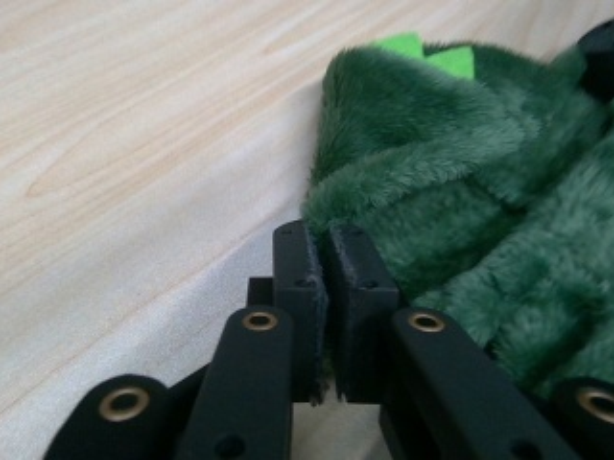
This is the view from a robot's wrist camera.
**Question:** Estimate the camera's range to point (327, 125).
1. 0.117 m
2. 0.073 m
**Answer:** 1

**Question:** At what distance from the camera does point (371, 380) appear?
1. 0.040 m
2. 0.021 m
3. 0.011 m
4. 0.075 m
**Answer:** 4

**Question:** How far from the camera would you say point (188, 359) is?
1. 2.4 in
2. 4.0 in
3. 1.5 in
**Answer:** 2

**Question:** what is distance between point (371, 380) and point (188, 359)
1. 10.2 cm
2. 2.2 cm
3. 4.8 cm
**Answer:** 3

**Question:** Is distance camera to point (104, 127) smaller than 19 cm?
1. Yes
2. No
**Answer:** 1

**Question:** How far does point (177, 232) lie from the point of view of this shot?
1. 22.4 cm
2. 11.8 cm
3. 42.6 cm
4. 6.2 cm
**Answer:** 2

